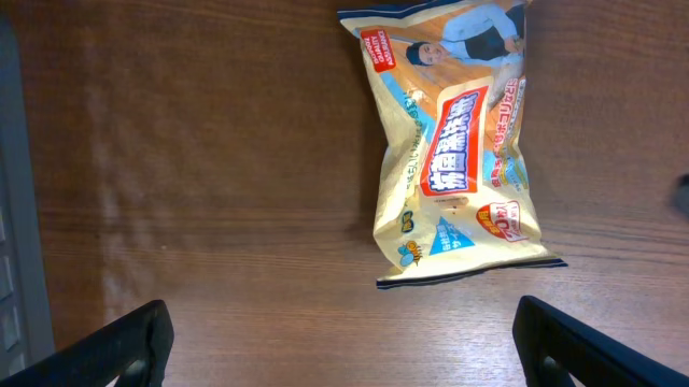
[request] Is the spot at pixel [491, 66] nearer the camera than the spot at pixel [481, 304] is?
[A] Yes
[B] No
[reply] A
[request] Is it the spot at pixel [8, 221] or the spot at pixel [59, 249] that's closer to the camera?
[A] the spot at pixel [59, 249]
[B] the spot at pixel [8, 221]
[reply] B
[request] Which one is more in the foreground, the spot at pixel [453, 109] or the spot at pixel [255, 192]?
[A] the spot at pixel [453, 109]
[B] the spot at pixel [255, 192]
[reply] A
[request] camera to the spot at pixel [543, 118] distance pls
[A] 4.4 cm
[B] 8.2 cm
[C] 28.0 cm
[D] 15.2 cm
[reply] C
